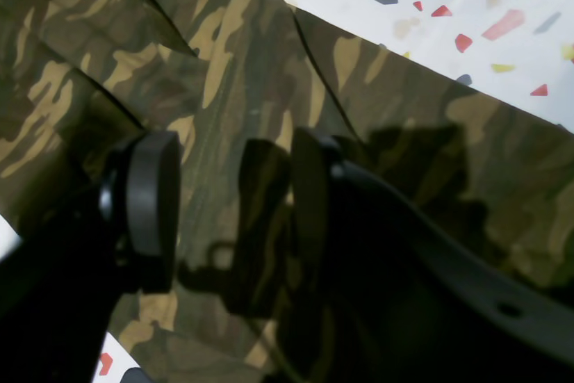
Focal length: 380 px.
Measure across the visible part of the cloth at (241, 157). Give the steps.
Physical size: about 23.0 cm
Endpoints: (145, 370), (307, 13)
Size in pixels = sqrt((307 - 145)^2 + (370 - 13)^2) = 392 px
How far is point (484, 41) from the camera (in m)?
0.216
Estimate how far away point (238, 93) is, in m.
0.230
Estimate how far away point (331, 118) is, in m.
0.216
